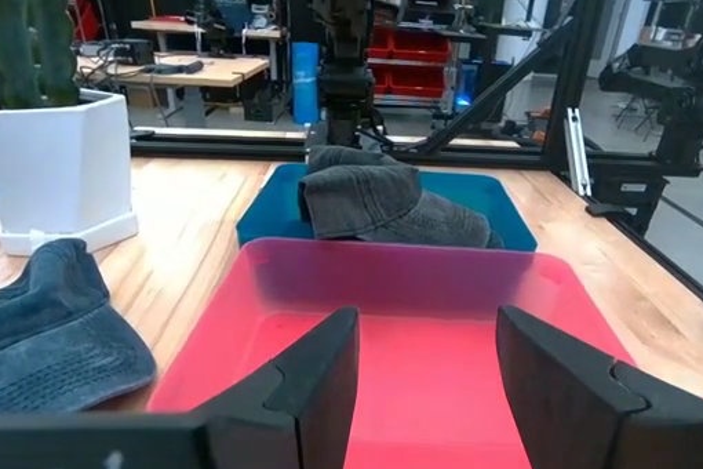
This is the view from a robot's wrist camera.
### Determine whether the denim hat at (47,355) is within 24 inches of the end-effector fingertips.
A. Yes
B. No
A

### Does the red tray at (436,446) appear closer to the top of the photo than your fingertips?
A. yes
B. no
B

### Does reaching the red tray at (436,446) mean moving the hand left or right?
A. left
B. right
B

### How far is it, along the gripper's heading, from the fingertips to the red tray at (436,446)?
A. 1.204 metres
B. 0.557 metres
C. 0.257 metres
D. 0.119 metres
D

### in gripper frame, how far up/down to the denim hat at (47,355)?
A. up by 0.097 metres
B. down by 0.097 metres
B

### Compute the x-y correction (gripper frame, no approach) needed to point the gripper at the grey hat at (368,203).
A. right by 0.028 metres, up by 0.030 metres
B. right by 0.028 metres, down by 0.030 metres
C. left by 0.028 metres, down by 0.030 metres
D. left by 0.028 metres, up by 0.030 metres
C

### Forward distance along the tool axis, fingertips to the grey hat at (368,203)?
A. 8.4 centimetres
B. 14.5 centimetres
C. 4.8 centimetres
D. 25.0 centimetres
D

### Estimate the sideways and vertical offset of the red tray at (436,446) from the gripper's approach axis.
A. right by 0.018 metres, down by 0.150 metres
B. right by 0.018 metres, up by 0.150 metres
A

